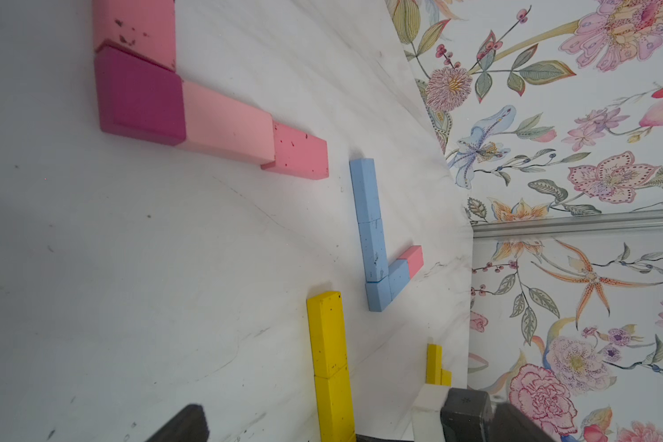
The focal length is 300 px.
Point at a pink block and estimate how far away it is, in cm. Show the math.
Pixel: (299, 149)
Opposite edges: (293, 176), (305, 133)
Size in pixels = sqrt((305 - 293)^2 + (176 - 133)^2) = 45 px
True size ≈ 3.3 cm
Distance from the camera = focal length * true size / size in pixels = 300 * 3.3 / 45 = 22.0 cm
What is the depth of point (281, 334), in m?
0.216
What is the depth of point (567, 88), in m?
0.518
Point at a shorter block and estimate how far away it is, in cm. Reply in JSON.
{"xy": [364, 184], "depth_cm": 30.2}
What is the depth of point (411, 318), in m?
0.429
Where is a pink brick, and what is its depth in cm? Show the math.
Pixel: (139, 90)
Opposite edges: (132, 137), (147, 62)
Size in pixels = sqrt((147 - 132)^2 + (137 - 62)^2) = 76 px
True size ≈ 3.2 cm
Distance from the camera = focal length * true size / size in pixels = 300 * 3.2 / 76 = 12.6 cm
